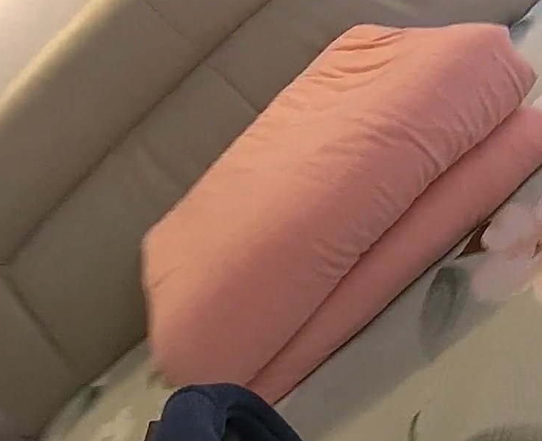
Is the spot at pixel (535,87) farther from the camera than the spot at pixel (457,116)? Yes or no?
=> Yes.
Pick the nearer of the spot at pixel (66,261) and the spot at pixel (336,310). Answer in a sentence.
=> That's the spot at pixel (336,310).
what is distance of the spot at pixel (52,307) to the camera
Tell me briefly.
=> 45.0 inches or so.
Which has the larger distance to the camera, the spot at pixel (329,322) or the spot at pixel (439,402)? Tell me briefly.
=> The spot at pixel (329,322), by depth.
